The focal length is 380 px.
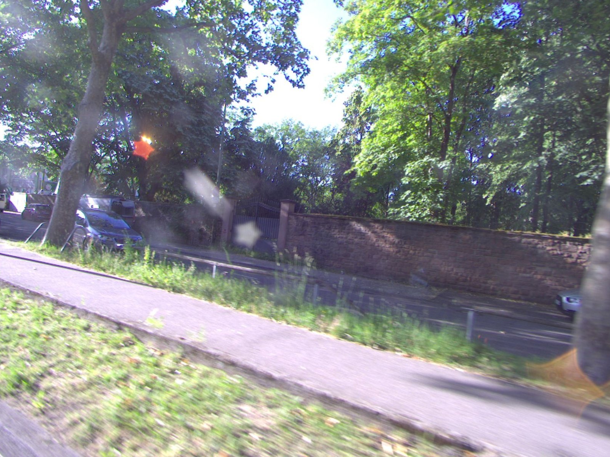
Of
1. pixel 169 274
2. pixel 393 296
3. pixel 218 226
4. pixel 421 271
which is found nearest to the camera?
pixel 169 274

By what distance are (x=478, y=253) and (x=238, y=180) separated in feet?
64.7

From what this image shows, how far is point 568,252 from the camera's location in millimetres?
13852

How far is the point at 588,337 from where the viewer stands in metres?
4.46

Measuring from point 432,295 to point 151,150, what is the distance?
2764cm

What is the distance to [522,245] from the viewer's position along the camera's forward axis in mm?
14492

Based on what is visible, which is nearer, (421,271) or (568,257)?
(568,257)

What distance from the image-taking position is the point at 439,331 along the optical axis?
25.4 ft

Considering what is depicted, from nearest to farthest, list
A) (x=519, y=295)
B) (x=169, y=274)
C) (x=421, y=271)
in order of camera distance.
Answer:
(x=169, y=274)
(x=519, y=295)
(x=421, y=271)

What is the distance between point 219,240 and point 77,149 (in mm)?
12344

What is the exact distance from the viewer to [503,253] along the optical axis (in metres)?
14.8

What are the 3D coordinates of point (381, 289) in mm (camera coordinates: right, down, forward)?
(2952, 2284, 14593)

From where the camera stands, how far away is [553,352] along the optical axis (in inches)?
277

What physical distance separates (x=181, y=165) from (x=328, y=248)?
54.2 feet

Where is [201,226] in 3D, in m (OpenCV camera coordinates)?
(-6.59, -0.16, 23.68)

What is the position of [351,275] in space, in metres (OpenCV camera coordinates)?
(2.17, 2.09, 17.53)

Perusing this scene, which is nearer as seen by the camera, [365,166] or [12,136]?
[365,166]

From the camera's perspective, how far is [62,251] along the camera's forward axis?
10178 millimetres

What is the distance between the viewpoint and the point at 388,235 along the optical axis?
16855mm

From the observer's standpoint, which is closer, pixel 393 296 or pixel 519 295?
pixel 393 296

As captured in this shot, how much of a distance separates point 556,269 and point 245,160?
22141 millimetres

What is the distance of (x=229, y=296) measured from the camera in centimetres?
671

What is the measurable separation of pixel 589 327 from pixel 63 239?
1200 cm
